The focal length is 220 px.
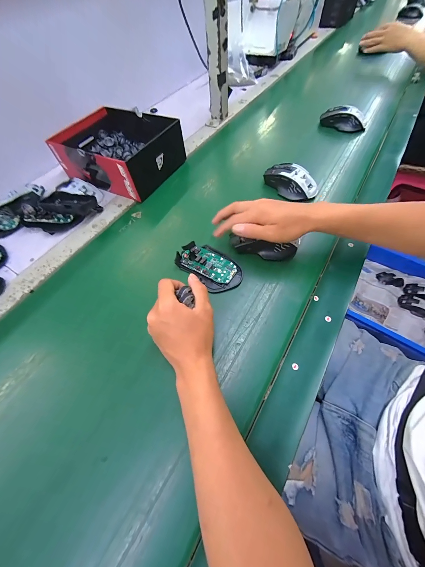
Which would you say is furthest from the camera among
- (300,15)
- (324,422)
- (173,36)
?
(300,15)

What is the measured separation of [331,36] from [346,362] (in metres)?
1.483

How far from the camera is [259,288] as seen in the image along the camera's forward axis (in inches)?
13.91

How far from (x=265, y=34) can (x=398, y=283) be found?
44.74 inches

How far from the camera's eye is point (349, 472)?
34.8 centimetres

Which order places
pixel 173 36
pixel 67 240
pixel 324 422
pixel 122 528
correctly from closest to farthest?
pixel 122 528, pixel 324 422, pixel 67 240, pixel 173 36

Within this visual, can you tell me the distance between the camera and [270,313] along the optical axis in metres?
0.331

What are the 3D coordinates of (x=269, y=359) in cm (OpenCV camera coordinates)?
(7.8, 10.4, 30.5)

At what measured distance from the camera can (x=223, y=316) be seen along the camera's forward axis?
33.2 centimetres

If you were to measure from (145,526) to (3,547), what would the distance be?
0.459ft

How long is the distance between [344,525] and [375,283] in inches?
34.54

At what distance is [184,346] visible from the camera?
0.254 metres

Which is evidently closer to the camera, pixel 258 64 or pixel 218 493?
pixel 218 493

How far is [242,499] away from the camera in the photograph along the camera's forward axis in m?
0.194

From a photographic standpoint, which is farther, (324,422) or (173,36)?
(173,36)

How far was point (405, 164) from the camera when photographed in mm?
900

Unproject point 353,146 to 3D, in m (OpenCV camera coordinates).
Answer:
(0.342, -0.331, 0.543)

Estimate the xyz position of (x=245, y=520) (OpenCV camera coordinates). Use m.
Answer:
(0.028, 0.199, 0.188)

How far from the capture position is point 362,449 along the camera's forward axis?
33.9 centimetres

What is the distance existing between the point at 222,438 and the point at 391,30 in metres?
1.255

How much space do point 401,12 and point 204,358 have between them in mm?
2037

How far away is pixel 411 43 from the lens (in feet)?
2.363

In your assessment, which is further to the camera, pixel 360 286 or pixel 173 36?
pixel 360 286
